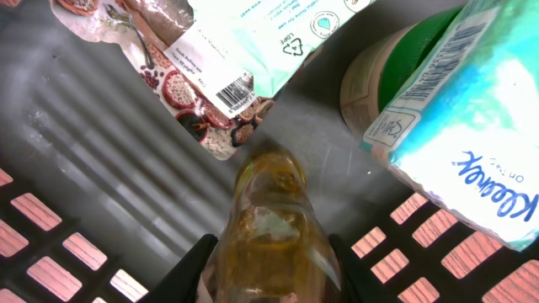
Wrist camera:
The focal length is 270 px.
Do we move right or left to line up with the blue-and-white tissue pack?
Answer: Right
Please tell me how far I should go up or down in the tool frame to center on the blue-and-white tissue pack. Report lengths in cm.
Answer: Up 4.5 cm
